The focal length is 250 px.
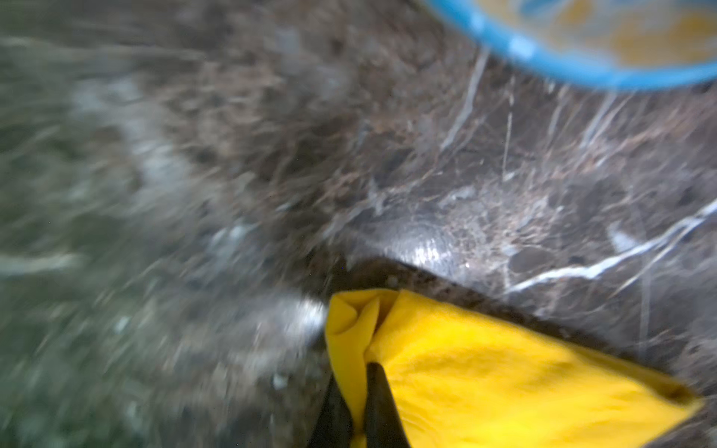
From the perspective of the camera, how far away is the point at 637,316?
0.13m

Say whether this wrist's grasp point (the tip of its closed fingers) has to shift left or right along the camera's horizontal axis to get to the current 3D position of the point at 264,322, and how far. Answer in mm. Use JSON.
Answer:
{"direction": "left", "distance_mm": 39}

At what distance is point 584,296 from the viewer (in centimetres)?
12.3

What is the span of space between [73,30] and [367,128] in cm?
8.7

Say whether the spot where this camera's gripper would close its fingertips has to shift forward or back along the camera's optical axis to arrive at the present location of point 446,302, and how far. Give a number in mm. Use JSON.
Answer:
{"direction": "forward", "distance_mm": 20}

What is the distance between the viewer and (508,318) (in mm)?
122

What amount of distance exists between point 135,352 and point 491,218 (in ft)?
0.52

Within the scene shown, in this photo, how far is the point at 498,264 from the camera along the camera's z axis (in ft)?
0.37

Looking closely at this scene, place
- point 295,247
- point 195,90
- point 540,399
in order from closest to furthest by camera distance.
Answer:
point 195,90, point 295,247, point 540,399

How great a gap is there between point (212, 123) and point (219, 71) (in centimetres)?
1.5

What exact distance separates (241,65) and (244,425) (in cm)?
15.0

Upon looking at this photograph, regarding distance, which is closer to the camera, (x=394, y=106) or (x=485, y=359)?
(x=394, y=106)

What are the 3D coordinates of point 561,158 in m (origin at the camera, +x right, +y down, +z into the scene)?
(0.082, -0.026, 0.099)

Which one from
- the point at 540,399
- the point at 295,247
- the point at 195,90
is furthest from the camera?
the point at 540,399

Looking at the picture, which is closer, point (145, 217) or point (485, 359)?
point (145, 217)

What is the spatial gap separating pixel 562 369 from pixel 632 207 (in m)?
0.08

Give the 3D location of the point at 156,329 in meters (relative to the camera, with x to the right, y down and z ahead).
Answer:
(-0.082, 0.039, 0.104)

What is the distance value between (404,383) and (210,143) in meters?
0.12

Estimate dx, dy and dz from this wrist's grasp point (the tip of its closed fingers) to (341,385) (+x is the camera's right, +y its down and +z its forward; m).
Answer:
(-0.005, -0.006, -0.018)

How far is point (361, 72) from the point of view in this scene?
82 millimetres

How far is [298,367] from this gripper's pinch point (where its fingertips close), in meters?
0.04

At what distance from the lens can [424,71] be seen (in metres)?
0.08

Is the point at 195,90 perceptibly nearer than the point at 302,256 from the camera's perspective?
Yes

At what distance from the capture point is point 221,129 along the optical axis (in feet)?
0.27

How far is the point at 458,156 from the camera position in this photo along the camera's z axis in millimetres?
94

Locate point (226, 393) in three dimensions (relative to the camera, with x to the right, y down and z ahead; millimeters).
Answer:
(-61, 73, 119)

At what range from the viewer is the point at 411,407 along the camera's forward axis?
0.12 meters
